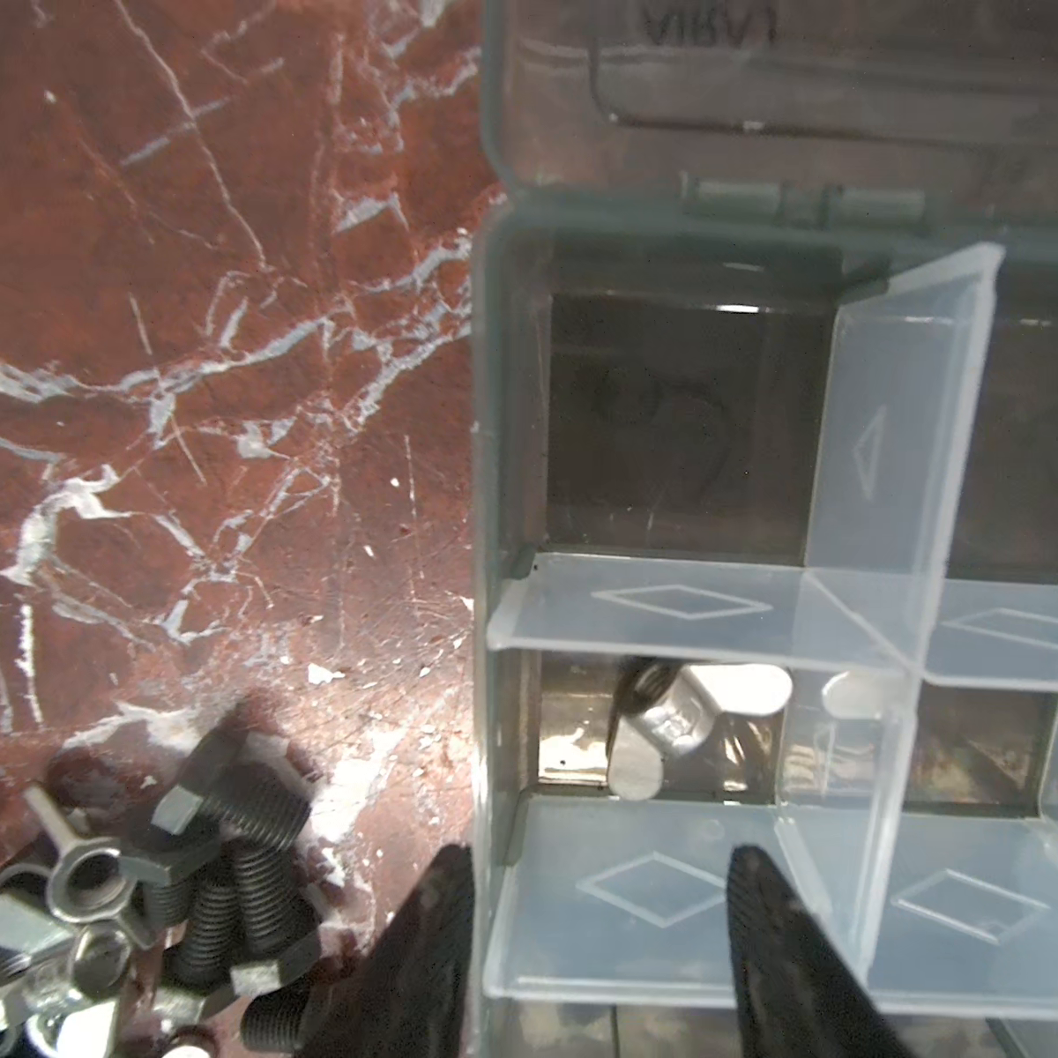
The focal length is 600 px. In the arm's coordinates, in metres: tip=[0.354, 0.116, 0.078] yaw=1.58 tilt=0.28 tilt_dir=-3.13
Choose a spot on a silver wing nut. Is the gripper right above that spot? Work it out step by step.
Silver wing nut: pixel (674, 723)
Where the gripper would land: (600, 684)
Offset right in the image ≈ 0.018 m
Offset up in the image ≈ -0.002 m
Image right, in the arm's axes = (cos(yaw), sin(yaw)) = (cos(1.58), sin(1.58)) = (-0.009, 1.000)
Image up, in the arm's axes = (-sin(yaw), cos(yaw)) = (-1.000, -0.009)
Move = offset right × image right + offset up × image up = 0.018 × (-0.009, 1.000) + (-0.002) × (-1.000, -0.009) = (0.002, 0.018) m
New position = tip + move = (0.354, 0.116) + (0.002, 0.018) = (0.356, 0.134) m
Distance to move = √(0.002² + 0.018²) = 0.018 m
Lined up (within 0.02 m)? 0.018 < 0.02, so yes
